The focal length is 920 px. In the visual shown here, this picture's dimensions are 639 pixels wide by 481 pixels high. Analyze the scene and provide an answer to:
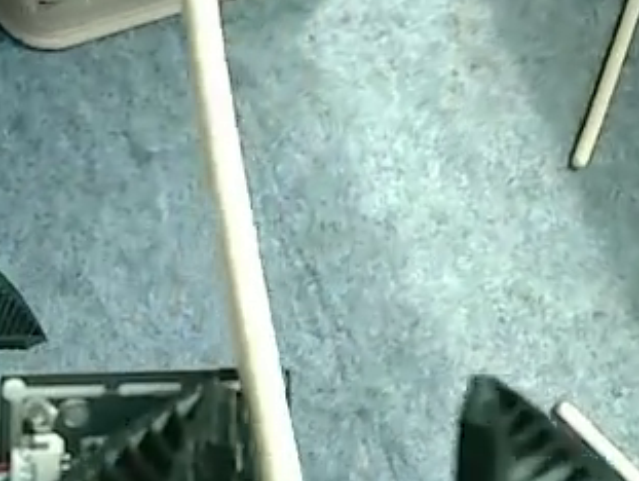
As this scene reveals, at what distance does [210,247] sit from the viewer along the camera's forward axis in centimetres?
30.5

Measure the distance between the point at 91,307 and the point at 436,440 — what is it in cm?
12.6

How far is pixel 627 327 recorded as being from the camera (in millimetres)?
345

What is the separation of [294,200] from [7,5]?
109 mm

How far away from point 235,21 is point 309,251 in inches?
3.24

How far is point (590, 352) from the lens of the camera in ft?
1.12

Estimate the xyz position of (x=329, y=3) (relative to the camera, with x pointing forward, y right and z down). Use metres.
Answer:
(0.323, 0.004, -0.083)

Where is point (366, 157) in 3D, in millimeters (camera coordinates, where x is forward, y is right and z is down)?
(323, 16, -29)

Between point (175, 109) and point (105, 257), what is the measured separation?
5.4 cm

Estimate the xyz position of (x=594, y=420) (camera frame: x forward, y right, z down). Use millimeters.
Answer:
(338, 100, 65)

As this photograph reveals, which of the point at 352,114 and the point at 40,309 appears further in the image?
the point at 352,114

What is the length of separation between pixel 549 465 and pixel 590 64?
10.61 inches

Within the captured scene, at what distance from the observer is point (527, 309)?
1.098 feet

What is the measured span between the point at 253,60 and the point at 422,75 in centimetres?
6.1

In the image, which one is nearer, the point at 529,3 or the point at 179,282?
the point at 179,282

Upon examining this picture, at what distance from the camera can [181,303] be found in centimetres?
30.2

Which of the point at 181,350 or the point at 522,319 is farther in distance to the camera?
the point at 522,319

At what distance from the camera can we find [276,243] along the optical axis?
0.31 metres

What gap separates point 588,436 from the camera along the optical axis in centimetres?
33.8

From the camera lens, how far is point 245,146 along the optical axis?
0.31m

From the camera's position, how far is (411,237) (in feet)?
1.07
